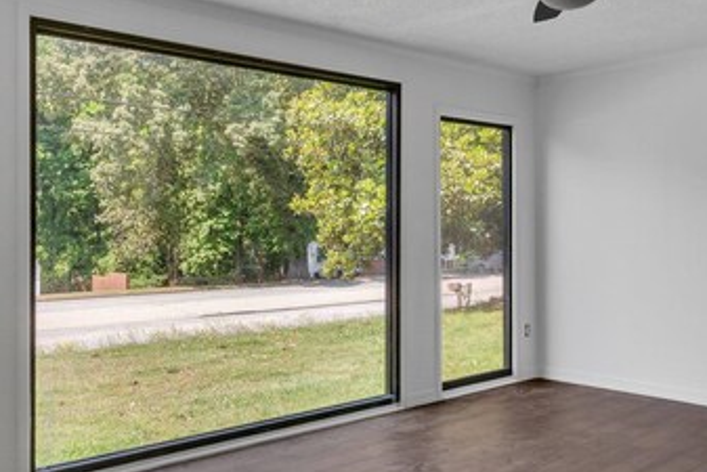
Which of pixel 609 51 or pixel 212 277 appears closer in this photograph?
pixel 212 277

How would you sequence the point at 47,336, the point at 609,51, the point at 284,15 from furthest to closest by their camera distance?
the point at 609,51 > the point at 284,15 > the point at 47,336

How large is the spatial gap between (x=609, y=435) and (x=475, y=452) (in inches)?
38.9

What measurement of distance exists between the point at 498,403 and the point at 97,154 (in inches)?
134

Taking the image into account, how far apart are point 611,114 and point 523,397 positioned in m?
2.45

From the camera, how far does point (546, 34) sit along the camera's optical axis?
16.6 feet

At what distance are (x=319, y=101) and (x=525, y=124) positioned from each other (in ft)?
7.27

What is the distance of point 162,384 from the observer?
4.31 m

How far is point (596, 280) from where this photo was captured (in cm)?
608

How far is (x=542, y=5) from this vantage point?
3.45 metres

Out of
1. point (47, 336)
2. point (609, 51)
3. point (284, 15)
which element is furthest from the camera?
point (609, 51)

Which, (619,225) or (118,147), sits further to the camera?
(619,225)

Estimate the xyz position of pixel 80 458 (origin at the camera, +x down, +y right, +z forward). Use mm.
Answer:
(1206, -1474, 3869)

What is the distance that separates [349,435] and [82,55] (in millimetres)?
2781

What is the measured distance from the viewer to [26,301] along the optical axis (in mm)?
3628

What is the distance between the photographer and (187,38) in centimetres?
428

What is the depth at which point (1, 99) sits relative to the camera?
359cm

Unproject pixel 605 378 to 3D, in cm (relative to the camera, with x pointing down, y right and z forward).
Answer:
(121, 212, 599)

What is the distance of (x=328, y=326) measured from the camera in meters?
5.10

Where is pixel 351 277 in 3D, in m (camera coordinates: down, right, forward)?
(0.31, -0.01, 5.22)

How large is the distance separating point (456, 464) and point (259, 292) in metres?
1.68

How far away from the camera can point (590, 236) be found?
612cm
